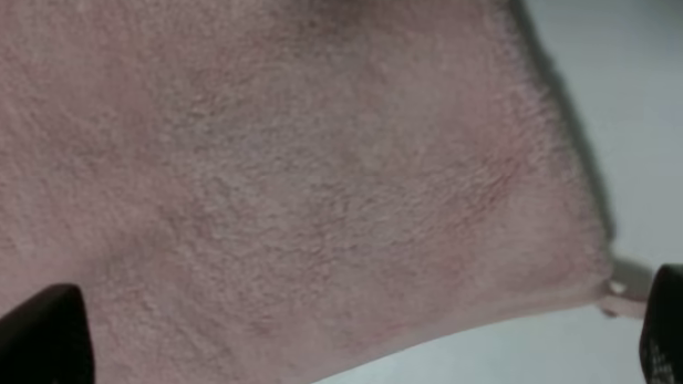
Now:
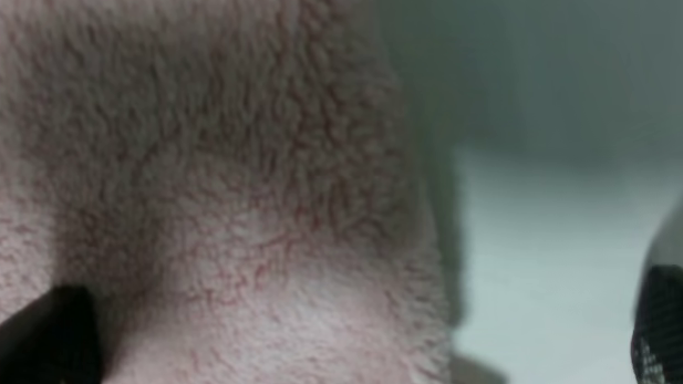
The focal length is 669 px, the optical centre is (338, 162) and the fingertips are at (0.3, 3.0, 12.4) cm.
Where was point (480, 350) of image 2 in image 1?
[634, 253]
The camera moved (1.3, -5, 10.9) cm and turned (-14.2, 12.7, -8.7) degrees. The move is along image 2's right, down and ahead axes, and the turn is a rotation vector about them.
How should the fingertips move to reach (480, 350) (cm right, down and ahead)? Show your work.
Match in image 1: (634, 253)
Lens distortion: small
Corrected for the turn = (634, 253) rotated by (14.2, -12.7, 8.7) degrees = (465, 116)
Disparity in y = 116 - 350 = -234 px
Pixels from centre = 116 - 162 = -46 px
Depth = (focal length × move down - pixels from centre × move ahead) / disparity = (669 × (-5) - (-46) × 10.9) / (-234) = (-3345 - (-501.4)) / (-234) = -2843.6 / (-234) = 12.2 cm
Right of the camera = (x - centre x) × depth / focal length = (480 - 338) × 12.2 / 669 = 2.6 cm
Down from the camera = (y - centre y) × depth / focal length = (350 - 162) × 12.2 / 669 = 3.4 cm
From the fingertips = (right, down, depth) - fingertips = (2.6, 3.4, 12.2) - (0.3, 3.0, 12.4) = (2.3, 0.4, -0.2) cm
Is that point where the fingertips would close? maybe
